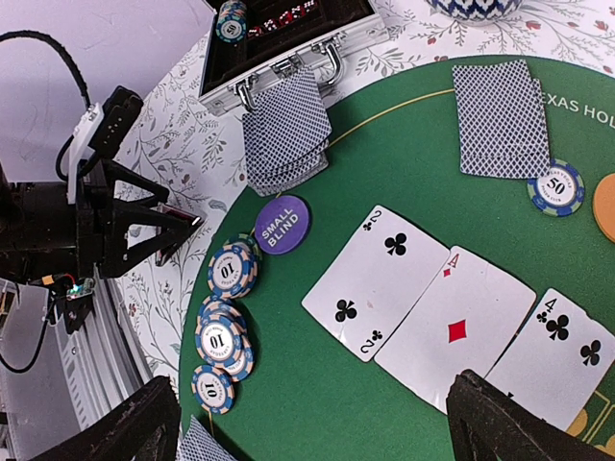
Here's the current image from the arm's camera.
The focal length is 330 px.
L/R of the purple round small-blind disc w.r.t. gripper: left
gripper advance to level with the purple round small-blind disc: 16 centimeters
